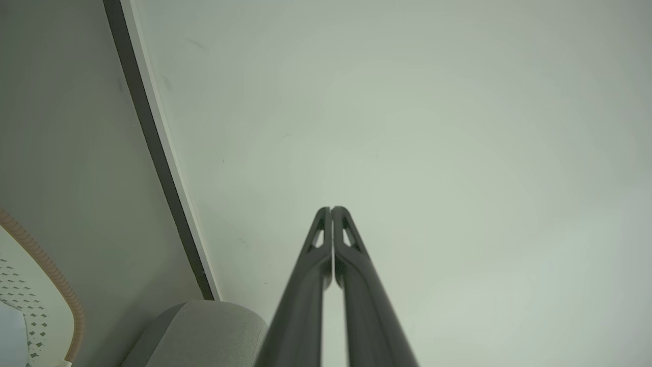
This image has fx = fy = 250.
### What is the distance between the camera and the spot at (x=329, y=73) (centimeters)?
Roughly 56.2 cm from the viewpoint.

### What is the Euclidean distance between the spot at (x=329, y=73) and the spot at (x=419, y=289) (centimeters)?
I'd say 77.3 cm.

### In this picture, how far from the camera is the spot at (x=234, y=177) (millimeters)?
697 mm, roughly.

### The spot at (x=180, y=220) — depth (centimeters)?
Somewhere near 76.7 cm.

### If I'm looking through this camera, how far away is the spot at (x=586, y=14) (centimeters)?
I'd estimate 48.1 cm.

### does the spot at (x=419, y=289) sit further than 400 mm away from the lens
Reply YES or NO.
YES

